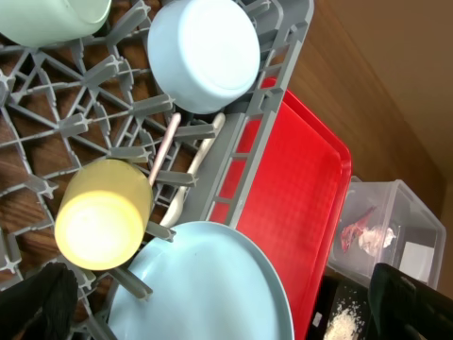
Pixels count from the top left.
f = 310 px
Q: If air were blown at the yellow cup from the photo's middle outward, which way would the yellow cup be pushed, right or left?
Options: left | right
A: left
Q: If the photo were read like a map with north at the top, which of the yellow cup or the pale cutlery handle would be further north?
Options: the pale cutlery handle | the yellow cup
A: the pale cutlery handle
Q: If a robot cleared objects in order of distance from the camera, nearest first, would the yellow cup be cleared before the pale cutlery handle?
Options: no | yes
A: yes
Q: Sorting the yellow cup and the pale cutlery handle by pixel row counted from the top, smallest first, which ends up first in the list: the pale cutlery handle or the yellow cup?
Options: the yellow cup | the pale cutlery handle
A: the pale cutlery handle
